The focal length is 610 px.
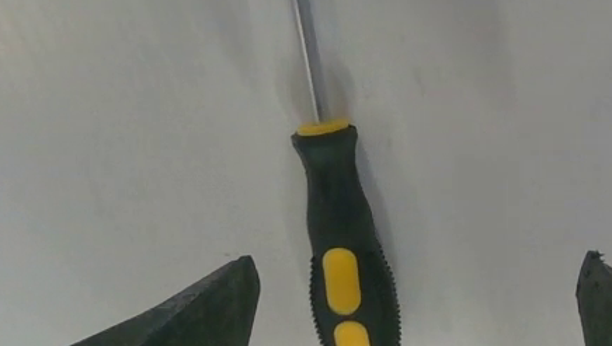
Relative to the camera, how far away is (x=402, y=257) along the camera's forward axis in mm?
193

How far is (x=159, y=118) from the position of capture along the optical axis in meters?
0.19

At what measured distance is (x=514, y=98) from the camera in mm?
168

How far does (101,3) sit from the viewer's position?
0.596ft

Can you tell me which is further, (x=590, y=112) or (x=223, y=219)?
(x=223, y=219)

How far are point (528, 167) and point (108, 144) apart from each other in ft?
0.42

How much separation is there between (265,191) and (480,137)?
2.68 inches

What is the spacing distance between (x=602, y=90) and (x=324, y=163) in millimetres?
82

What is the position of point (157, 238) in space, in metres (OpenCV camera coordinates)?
(-0.046, 0.022, 0.207)

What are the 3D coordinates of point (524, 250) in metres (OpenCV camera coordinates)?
(0.070, 0.025, 0.184)

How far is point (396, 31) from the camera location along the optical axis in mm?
168

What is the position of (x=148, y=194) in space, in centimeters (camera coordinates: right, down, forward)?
(-4.8, 0.7, 20.1)

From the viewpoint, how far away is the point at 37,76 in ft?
0.64

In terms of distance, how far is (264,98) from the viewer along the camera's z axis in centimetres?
18.2

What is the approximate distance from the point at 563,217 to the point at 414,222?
4.7 cm

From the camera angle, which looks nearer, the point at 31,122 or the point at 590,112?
the point at 590,112

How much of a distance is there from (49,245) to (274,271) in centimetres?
7.4

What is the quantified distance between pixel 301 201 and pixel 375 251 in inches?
1.14

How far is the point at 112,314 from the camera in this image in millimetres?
222

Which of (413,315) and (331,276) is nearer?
(331,276)

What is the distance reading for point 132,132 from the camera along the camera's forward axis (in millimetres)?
195
